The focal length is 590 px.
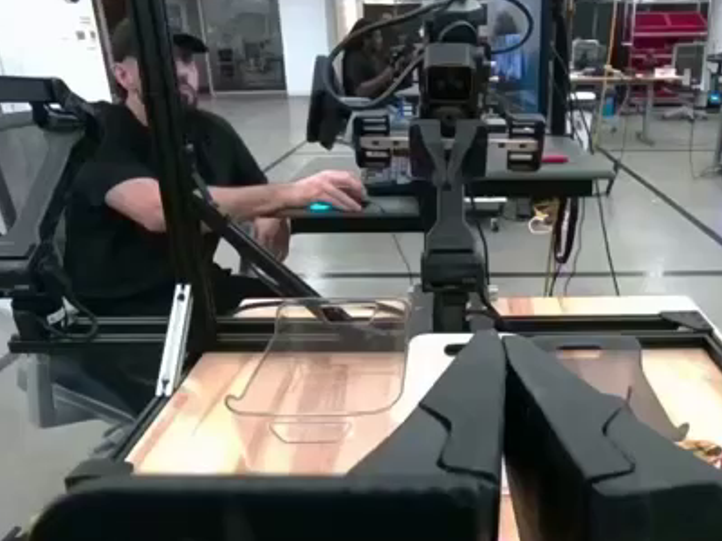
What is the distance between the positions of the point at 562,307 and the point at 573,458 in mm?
900

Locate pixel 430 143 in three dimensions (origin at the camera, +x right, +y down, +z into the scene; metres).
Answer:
(0.065, -0.117, 0.535)

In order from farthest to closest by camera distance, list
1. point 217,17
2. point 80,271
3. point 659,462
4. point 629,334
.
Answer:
point 217,17, point 80,271, point 629,334, point 659,462

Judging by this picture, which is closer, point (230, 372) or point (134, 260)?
point (230, 372)

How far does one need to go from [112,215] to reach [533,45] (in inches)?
31.98

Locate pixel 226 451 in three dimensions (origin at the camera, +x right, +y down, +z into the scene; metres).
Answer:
(-0.144, 0.200, 0.678)

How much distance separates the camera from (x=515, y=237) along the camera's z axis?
138.28 inches

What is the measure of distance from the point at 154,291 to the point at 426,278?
1.611ft

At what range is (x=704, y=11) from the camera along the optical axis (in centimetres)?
459.5

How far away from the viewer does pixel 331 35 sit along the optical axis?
200.67 inches

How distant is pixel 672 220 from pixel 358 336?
140.50 inches

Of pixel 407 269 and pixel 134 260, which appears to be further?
pixel 407 269

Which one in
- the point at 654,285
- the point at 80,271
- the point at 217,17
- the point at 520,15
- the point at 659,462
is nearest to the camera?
the point at 659,462

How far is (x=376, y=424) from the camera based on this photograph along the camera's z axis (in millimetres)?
586

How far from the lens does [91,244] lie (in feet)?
3.39

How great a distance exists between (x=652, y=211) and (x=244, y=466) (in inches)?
154.25

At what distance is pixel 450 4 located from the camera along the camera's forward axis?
573mm

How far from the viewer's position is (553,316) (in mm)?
869

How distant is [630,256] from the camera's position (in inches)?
124.55

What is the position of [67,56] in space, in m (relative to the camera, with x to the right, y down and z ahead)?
(-1.721, -1.277, 3.737)

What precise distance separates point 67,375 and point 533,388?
104.2 centimetres

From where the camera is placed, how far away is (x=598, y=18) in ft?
15.61
